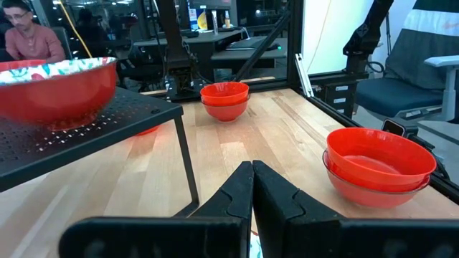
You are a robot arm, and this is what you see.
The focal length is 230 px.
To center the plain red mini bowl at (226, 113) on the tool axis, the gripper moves 0.022 m left and 0.091 m down.
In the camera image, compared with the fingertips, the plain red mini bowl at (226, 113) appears higher.
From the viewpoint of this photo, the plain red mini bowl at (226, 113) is 0.546 m away.
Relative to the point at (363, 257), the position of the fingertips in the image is higher.
